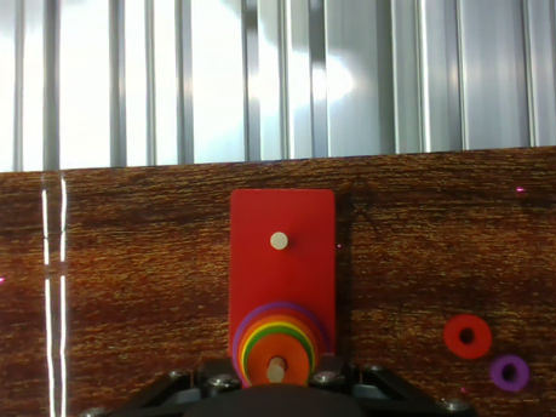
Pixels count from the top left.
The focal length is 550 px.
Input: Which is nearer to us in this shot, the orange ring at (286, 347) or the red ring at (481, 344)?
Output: the orange ring
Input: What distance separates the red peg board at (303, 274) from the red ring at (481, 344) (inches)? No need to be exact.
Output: around 4 inches
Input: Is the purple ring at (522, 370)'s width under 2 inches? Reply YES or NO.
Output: YES
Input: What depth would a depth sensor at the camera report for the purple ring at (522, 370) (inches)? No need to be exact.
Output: around 12 inches
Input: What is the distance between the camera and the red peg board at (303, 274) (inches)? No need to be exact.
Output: around 12 inches
